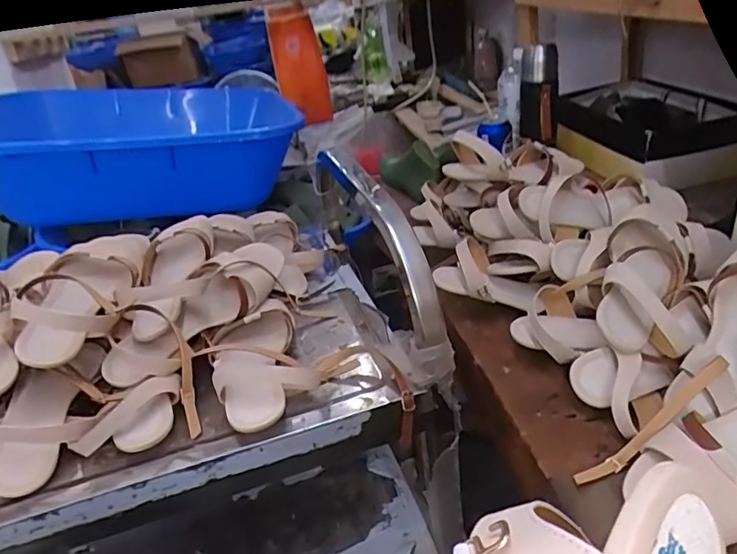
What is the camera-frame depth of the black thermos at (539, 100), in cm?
102.6
